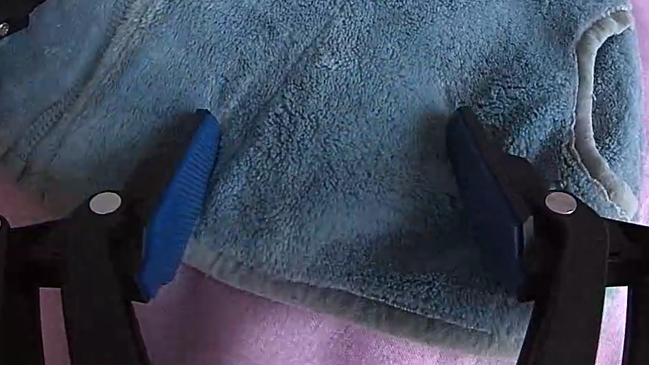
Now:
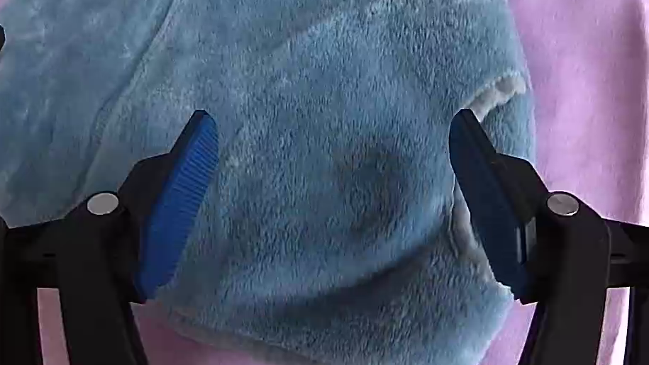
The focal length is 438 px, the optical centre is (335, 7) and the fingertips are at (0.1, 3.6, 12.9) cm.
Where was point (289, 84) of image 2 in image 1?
out of view
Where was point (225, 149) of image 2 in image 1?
[310, 47]
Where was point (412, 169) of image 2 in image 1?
[528, 91]
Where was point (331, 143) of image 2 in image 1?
[442, 58]
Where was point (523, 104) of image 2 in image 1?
[633, 41]
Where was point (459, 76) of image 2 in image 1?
out of view
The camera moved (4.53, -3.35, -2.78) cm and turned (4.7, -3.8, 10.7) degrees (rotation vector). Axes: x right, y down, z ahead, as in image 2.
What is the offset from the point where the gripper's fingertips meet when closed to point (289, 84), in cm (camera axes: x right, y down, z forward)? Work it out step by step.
Match in image 1: out of view, so can't triangulate
Depth ≈ 17.1 cm
Right of the camera = (x − centre x) × depth / focal length = (289 − 335) × 17.1 / 438 = -1.8 cm
Down from the camera = (y − centre y) × depth / focal length = (84 − 7) × 17.1 / 438 = 3.0 cm
Offset = (right, down, depth) − fingertips = (-1.8, 3.0, 17.1) − (0.1, 3.6, 12.9) = (-1.9, -0.6, 4.2) cm
Would closing now pinch that exact spot? no
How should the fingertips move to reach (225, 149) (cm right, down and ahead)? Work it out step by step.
Match in image 1: (310, 47)
Lens distortion: small
Without the rotation = (310, 47) rotated by (-4.7, 3.8, -10.7) degrees = (350, 85)
Shift in x = 350 − 225 = 125 px
Pixels from centre = 350 − 335 = 15 px
Depth = (focal length × move right − pixels from centre × move ahead) / shift = (438 × 4.53 − 15 × (-2.78)) / 125 = (1984.14 − (-41.7)) / 125 = 2025.84 / 125 = 16.2 cm
Right of the camera ≈ -4.4 cm
Down from the camera ≈ 5.6 cm
Offset = (right, down, depth) − fingertips = (-4.4, 5.6, 16.2) − (0.1, 3.6, 12.9) = (-4.5, 2.0, 3.3) cm
Would closing now pinch that exact spot? no
